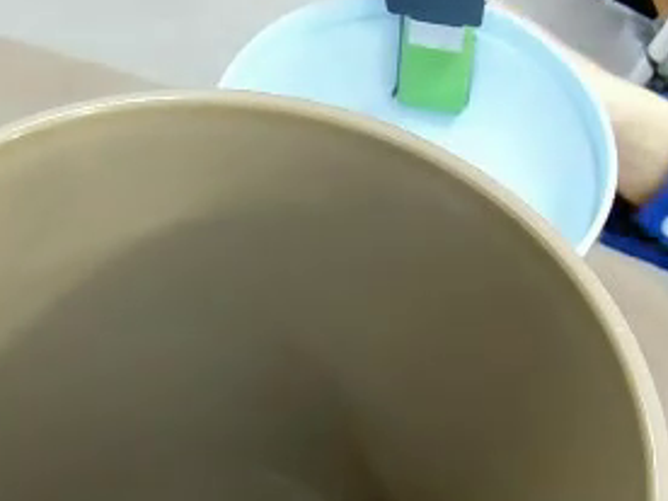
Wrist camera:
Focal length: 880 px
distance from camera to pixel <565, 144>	252 mm
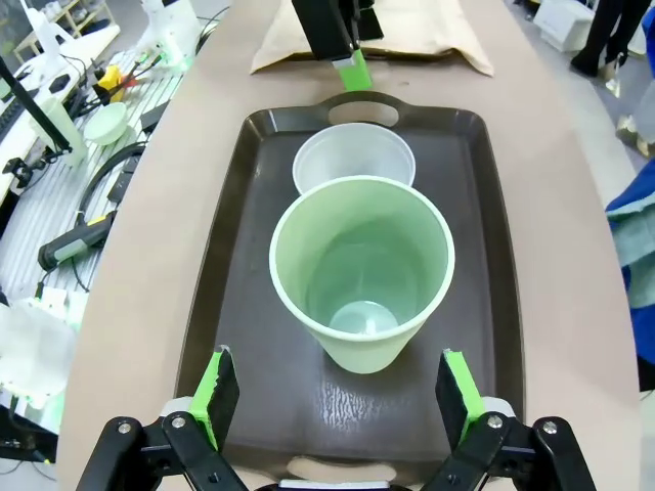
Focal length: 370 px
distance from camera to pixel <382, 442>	271 mm
